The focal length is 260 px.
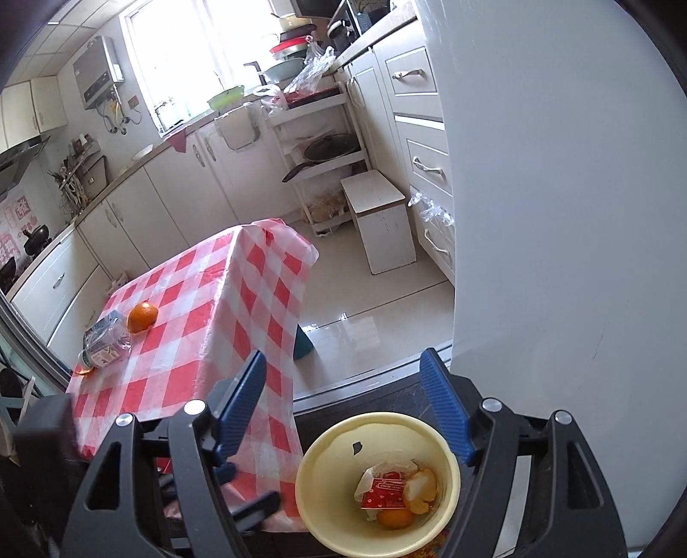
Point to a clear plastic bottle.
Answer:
(104, 341)

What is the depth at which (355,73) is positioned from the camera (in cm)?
69.7

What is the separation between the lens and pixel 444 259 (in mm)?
695

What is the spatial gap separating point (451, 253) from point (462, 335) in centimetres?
33.0

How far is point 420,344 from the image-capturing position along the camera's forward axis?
691mm

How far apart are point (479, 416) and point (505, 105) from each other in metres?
0.173

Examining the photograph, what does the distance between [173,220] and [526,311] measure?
162.5 centimetres

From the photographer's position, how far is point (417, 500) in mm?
367

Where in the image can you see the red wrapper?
(383,491)

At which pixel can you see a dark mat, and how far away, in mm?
[404, 396], 596 mm

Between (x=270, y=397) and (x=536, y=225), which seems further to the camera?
(x=270, y=397)

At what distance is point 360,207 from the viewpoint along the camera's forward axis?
0.818 m

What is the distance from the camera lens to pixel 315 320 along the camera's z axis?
876 millimetres

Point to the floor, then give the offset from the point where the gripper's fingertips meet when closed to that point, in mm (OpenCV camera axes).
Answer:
[377,310], offset (106, 35, 701)

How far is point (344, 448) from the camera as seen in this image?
376 mm

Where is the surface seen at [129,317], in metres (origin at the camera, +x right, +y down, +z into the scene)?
(-0.387, 0.054, 0.361)

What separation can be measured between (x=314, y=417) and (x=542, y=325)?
595mm

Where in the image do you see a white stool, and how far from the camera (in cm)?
(380, 218), 82.3 cm

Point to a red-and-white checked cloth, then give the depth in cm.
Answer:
(202,325), 31.4 cm

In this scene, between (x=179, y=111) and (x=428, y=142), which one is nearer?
(x=428, y=142)

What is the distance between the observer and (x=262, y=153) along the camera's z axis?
1166 millimetres

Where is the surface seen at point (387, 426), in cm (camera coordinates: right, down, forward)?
(6.6, 20.4, 34.6)

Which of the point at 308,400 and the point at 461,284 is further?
the point at 308,400
